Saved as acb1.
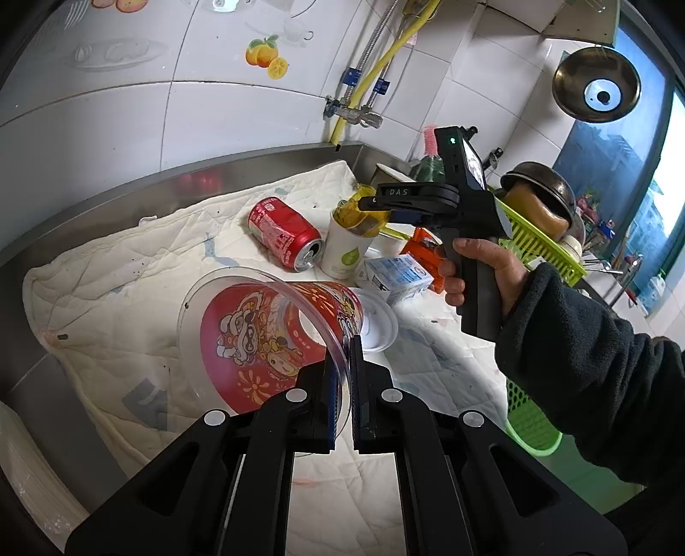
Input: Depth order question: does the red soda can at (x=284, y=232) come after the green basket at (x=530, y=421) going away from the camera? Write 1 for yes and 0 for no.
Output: 0
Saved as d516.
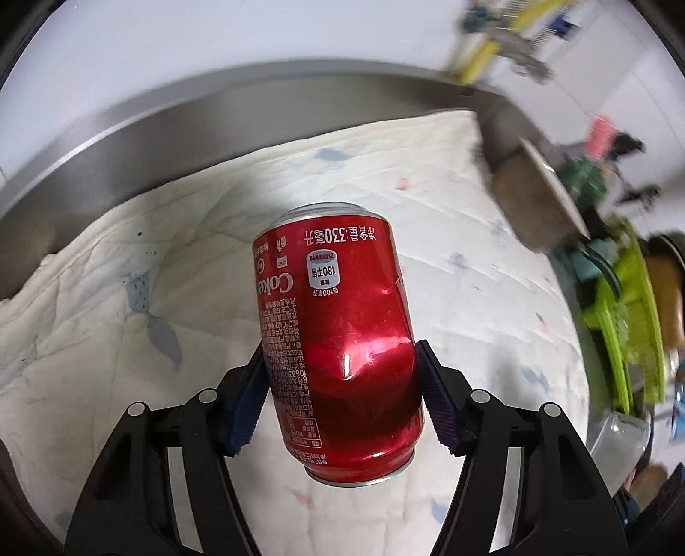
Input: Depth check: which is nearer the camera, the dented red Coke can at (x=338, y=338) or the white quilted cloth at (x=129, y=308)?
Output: It's the dented red Coke can.
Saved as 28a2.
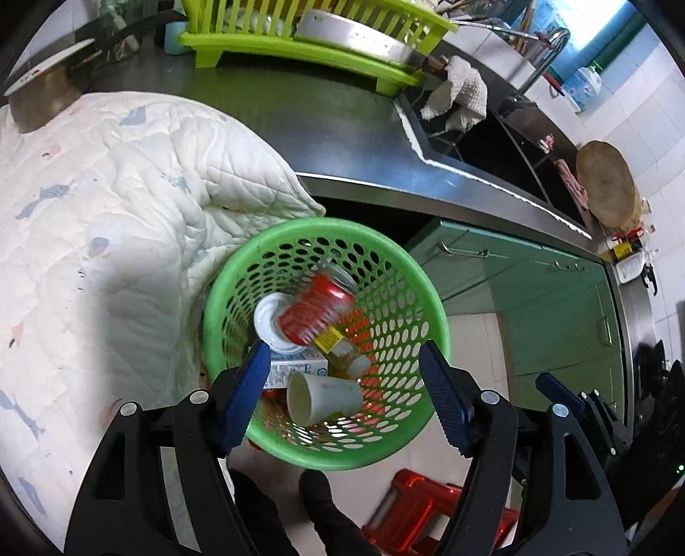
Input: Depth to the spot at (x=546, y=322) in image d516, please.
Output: About 29 cm.
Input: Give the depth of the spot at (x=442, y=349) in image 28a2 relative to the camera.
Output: The spot at (x=442, y=349) in image 28a2 sits about 29 cm away.
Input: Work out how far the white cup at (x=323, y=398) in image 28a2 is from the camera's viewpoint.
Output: 28 cm.
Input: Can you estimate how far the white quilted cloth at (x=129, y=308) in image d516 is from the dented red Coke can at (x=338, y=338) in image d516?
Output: Close to 15 cm.
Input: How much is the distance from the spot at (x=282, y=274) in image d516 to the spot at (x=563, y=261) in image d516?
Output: Around 57 cm, point to point.
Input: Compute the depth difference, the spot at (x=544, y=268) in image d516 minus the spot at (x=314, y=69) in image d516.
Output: 21 cm more distance.
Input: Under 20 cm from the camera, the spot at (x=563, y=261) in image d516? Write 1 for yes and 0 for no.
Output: 0
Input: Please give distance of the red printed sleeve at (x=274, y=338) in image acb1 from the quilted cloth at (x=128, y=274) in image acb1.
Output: Just about 19 cm.
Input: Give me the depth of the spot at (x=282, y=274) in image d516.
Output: Around 9 cm.
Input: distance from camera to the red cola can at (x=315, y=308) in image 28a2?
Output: Its depth is about 33 cm.
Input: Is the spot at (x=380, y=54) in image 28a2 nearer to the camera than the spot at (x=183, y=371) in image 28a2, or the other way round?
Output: The spot at (x=183, y=371) in image 28a2 is closer.
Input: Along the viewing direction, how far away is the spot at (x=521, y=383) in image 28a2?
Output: 108 cm or so.
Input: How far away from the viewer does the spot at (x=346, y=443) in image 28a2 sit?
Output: That's 24 cm.
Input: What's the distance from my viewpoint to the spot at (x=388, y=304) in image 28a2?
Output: The depth is 37 cm.
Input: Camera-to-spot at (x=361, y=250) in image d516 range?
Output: I'd say 9 cm.
